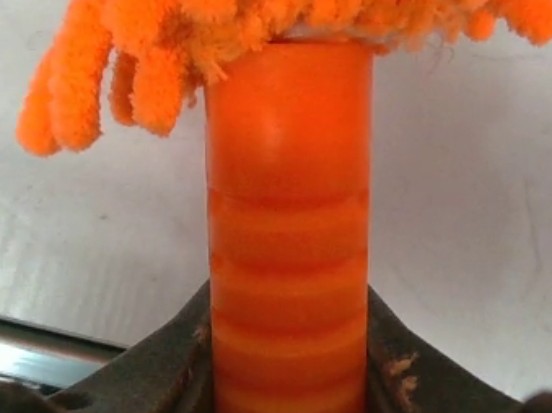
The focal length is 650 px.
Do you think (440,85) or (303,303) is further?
(440,85)

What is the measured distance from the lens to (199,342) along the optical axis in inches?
3.94

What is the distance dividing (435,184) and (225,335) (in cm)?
11.4

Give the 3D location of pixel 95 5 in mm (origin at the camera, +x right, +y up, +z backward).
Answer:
(-22, 25, -80)

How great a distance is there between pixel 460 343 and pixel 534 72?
8.6 cm

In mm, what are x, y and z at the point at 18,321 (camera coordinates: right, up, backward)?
(-71, -32, -180)

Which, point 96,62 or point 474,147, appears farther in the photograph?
point 474,147

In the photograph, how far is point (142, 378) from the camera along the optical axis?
8.5 centimetres

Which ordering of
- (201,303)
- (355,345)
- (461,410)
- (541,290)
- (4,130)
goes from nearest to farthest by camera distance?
(461,410) < (355,345) < (201,303) < (4,130) < (541,290)

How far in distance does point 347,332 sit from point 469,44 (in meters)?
0.126

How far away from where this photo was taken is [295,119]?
0.084m

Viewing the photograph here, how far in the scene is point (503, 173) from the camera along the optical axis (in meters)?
0.193

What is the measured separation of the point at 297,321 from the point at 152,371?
0.068 ft

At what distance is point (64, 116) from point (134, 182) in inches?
4.11

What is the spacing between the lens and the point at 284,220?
8.7 centimetres

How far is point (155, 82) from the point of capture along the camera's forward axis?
0.258ft

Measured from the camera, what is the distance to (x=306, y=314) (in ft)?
0.292

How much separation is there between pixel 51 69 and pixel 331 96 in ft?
0.116

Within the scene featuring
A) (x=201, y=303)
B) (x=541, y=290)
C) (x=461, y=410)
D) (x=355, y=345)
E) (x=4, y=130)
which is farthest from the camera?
(x=541, y=290)

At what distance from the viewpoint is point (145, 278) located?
0.601ft

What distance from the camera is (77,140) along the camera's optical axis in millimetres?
79

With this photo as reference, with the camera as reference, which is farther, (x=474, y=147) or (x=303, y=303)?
(x=474, y=147)

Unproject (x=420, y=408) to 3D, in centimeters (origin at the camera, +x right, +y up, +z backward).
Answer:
(1.7, -2.4, -7.4)
